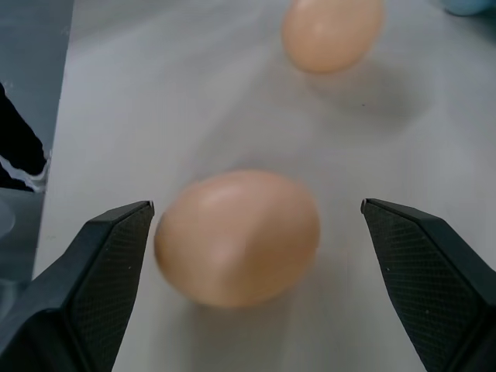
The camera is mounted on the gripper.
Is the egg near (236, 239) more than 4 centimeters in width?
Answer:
Yes.
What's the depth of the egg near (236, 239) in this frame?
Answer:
8.4 centimeters.
